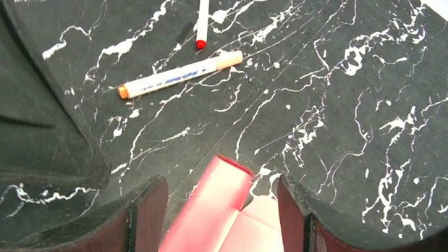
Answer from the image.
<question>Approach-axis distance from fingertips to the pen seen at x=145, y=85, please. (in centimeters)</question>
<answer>about 13.3 centimeters</answer>
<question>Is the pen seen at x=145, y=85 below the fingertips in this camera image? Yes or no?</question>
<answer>no</answer>
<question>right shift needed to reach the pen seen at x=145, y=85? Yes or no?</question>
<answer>no</answer>
